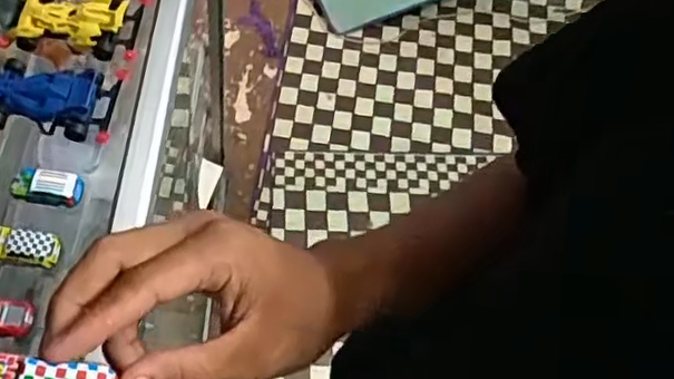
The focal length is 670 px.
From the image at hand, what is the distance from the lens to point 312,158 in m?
1.889

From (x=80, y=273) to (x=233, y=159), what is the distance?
1.548 meters

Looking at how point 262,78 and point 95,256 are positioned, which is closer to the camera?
point 95,256

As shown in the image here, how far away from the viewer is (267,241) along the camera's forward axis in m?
0.330

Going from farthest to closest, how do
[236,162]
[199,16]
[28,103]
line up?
[236,162] > [199,16] > [28,103]

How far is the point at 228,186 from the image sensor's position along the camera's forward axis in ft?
5.853

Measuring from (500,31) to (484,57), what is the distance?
0.138 metres

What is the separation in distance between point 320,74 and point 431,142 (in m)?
0.379

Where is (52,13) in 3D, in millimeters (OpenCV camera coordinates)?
(-290, -179, 637)

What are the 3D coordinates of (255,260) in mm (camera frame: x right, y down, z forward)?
(-39, 33, 318)

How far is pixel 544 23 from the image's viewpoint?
2.196 meters

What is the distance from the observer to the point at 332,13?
2.119 meters

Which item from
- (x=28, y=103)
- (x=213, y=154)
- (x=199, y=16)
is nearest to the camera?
(x=28, y=103)

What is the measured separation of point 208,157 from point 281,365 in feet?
4.439

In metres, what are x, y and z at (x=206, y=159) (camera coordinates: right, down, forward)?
(-0.323, -0.072, 1.630)

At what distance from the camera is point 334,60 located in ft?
6.777

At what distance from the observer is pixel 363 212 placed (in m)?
1.837

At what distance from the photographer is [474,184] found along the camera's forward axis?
18.18 inches

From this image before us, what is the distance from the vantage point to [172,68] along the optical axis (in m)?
1.290

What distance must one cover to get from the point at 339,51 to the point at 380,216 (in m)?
0.545

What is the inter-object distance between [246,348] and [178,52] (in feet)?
3.468

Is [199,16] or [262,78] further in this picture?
[262,78]

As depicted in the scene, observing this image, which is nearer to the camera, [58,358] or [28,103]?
[58,358]
